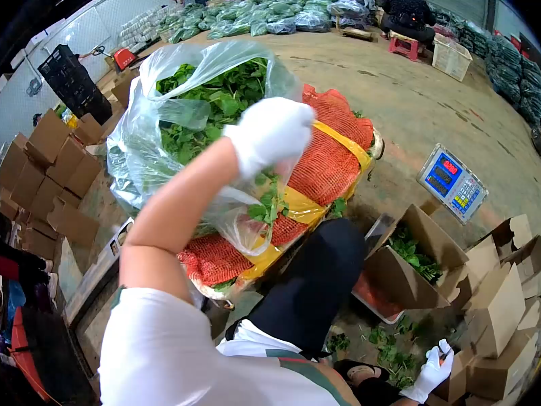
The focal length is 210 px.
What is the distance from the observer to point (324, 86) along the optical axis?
1129 millimetres

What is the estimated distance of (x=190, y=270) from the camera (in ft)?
1.43

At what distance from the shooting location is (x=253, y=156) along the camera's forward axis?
0.20 m

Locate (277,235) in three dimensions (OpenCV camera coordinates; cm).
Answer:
(1.4, 6.9, 44.2)

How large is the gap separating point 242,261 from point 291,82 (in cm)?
44.7

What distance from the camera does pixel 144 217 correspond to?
0.687 feet

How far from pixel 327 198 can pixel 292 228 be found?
0.10 meters

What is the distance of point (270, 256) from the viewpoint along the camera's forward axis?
0.44m

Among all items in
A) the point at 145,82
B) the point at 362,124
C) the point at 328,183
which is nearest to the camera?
the point at 145,82

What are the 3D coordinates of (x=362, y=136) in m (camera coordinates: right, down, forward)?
(0.238, -0.174, 0.484)

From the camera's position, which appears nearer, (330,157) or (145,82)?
(145,82)

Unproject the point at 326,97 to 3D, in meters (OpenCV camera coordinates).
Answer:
(0.157, -0.296, 0.515)

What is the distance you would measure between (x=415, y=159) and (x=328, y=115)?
26.67 inches

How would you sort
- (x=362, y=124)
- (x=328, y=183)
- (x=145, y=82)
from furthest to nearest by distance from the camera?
(x=362, y=124) > (x=328, y=183) > (x=145, y=82)

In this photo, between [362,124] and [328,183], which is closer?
[328,183]

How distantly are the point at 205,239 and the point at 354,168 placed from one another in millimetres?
393

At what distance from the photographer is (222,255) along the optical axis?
449 mm

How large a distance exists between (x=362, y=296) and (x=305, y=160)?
482 millimetres

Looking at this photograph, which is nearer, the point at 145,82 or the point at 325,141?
the point at 145,82

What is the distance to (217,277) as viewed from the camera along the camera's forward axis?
415 millimetres

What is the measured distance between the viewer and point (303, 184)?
455mm

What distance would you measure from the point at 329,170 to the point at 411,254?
33.8cm

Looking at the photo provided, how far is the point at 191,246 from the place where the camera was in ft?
1.58
